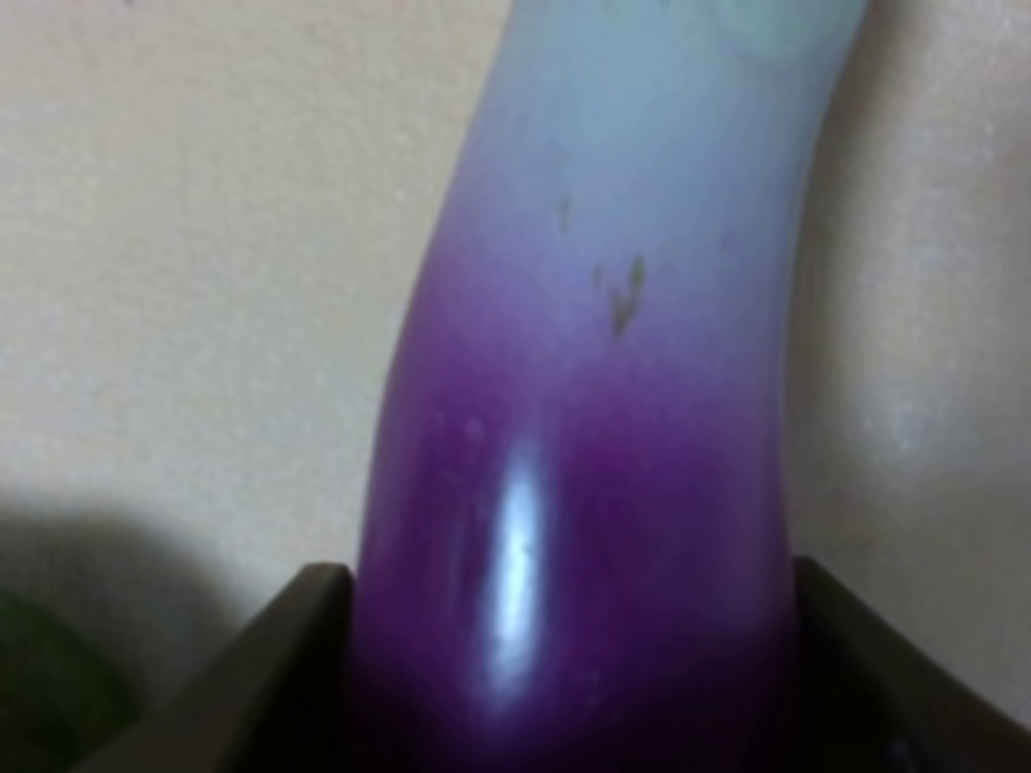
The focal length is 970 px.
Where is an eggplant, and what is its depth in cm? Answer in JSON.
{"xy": [574, 596], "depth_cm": 8.1}
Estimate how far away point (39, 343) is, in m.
0.133
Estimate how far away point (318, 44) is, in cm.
12.0
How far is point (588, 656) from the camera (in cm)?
8.1
